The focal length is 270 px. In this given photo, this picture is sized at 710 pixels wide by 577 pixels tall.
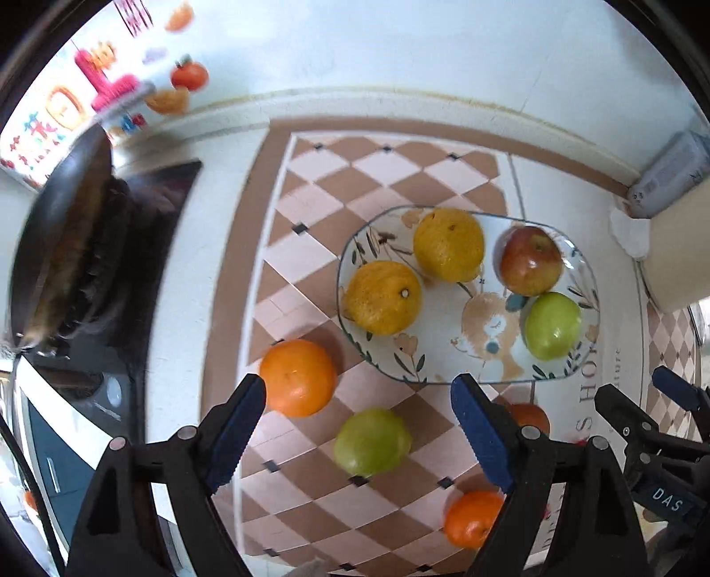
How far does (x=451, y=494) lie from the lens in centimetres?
20.0

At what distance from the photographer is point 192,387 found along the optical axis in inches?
9.20

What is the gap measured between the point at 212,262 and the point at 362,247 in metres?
0.163

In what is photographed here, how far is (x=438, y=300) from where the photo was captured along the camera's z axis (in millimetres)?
235

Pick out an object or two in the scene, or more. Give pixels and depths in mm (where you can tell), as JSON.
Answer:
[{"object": "dark pan", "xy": [58, 249]}, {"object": "orange", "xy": [297, 377], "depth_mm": 187}, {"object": "checked mat", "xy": [311, 187], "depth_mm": 277}, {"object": "loose green apple", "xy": [372, 442], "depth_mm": 176}]

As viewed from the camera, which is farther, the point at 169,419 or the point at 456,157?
the point at 456,157

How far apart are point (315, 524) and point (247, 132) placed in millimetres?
483

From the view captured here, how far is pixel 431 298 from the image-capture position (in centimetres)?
23.6

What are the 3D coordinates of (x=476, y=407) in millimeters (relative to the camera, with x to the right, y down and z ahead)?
(43, 38, 86)

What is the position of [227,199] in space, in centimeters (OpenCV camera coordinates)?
(-15.3, -12.2, 28.1)

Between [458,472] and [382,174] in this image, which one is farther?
[382,174]

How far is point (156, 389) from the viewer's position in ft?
0.768

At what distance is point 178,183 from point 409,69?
1.097ft

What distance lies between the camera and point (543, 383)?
8.59 inches

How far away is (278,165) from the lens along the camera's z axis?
288 millimetres

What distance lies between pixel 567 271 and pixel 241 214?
0.366 metres

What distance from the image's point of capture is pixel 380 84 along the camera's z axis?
254 millimetres

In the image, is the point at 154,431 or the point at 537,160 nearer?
the point at 154,431
